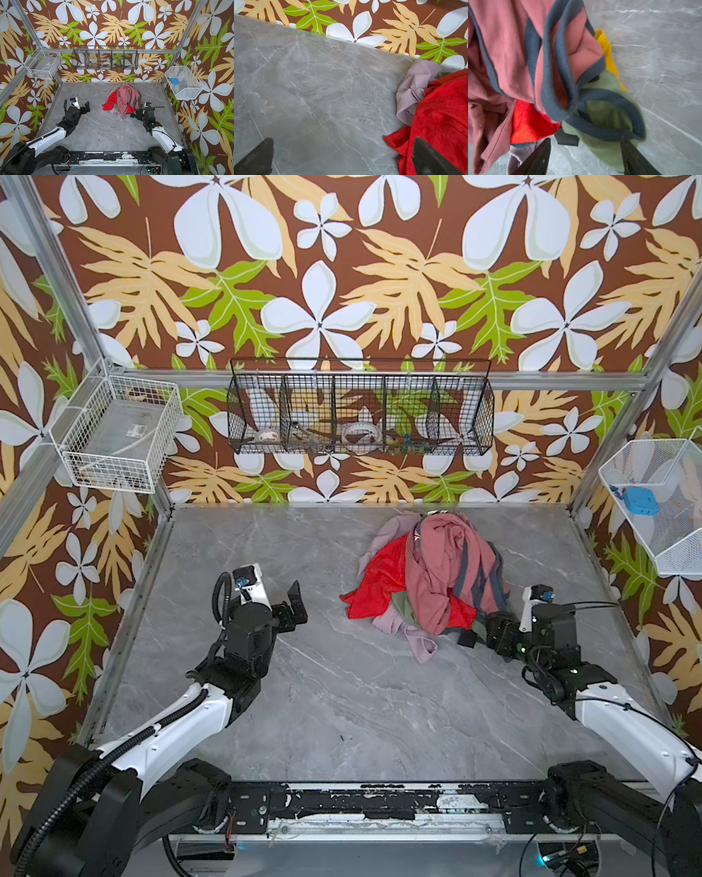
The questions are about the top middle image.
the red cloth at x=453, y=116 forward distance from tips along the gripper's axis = 13.1 centimeters.
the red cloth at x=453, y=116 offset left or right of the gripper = 20.8 centimeters to the right.
